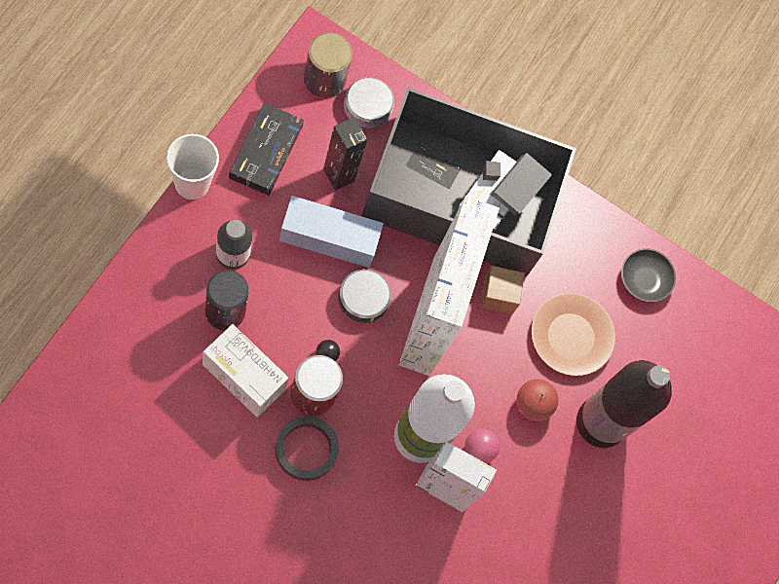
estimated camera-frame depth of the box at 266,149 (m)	2.50
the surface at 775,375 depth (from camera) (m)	2.53
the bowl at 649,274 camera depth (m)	2.55
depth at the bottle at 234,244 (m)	2.37
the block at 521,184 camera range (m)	2.45
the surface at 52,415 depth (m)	2.34
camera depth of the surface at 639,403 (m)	2.22
